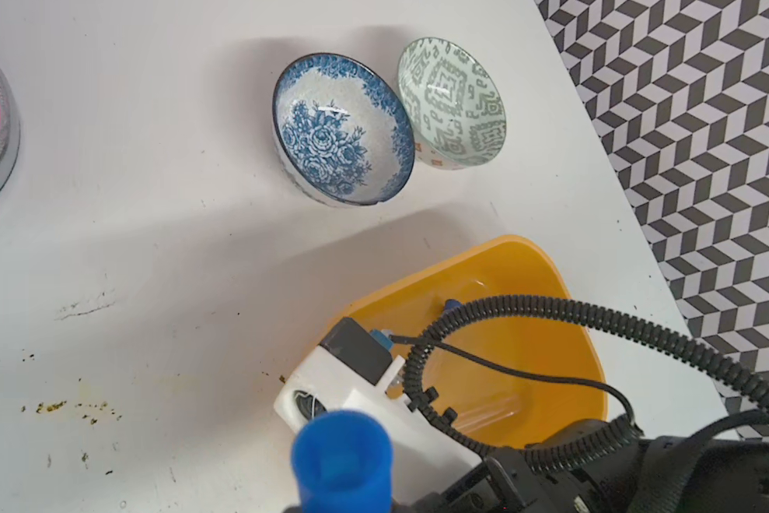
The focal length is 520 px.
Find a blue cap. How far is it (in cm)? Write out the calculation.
Location: (340, 474)
Edge pixels: (298, 487), (391, 487)
Size in pixels = 391 - 298 = 93 px
Physical size ≈ 1.5 cm
Distance = focal length × physical size / size in pixels = 520 × 1.5 / 93 = 8.4 cm
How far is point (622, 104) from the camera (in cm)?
66.8
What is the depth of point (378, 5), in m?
0.559
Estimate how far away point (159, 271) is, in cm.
35.8
